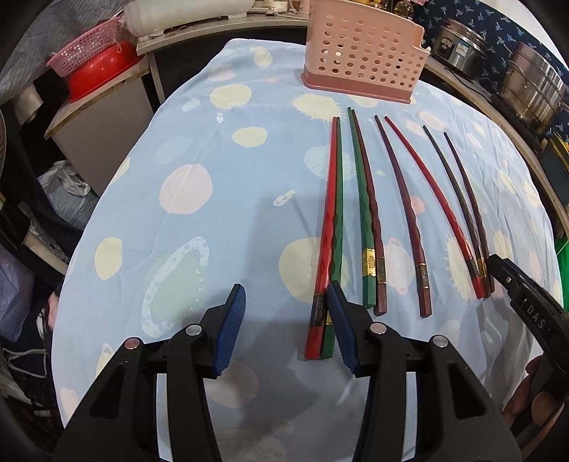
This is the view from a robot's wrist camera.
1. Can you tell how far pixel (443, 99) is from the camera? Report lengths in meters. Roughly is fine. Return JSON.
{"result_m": 0.30}
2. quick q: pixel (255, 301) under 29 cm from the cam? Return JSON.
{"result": true}
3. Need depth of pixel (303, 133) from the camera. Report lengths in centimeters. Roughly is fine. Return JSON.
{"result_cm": 20}
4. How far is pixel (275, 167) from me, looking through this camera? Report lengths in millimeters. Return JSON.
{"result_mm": 178}
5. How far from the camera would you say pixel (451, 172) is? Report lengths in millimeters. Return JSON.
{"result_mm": 199}
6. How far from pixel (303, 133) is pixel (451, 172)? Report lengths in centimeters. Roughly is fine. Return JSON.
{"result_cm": 18}
